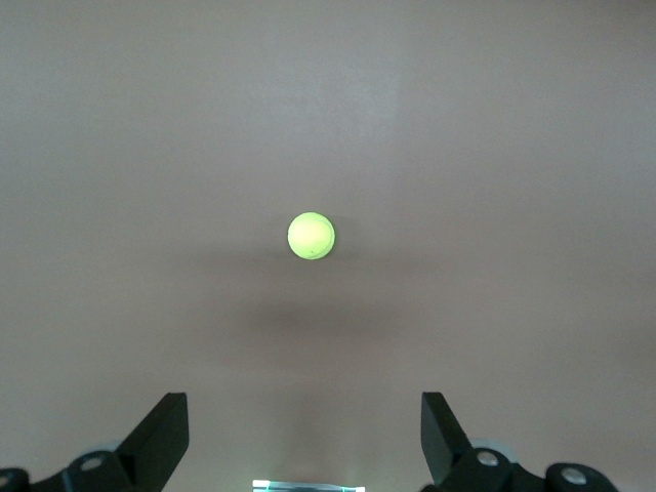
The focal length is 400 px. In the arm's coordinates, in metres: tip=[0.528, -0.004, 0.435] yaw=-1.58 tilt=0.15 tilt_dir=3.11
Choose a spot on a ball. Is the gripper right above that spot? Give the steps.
Ball: at (311, 235)
Going straight down, the gripper lands at: (324, 227)
Offset right in the picture ~ -0.018 m
Offset up in the picture ~ -0.009 m
Picture right, in the arm's axes = (cos(yaw), sin(yaw)) = (cos(-1.58), sin(-1.58)) = (-0.009, -1.000)
Picture up, in the arm's axes = (-sin(yaw), cos(yaw)) = (1.000, -0.009)
Move = offset right * picture right + offset up * picture up = -0.018 * (-0.009, -1.000) + (-0.009) * (1.000, -0.009) = (-0.009, 0.018) m
Goal = tip + move = (0.528, -0.004) + (-0.009, 0.018) = (0.519, 0.014) m
Length of the move = sqrt((-0.009)**2 + 0.018**2) = 0.02012 m
Lined up (within 0.02 m)? 0.02012 >= 0.02, so no
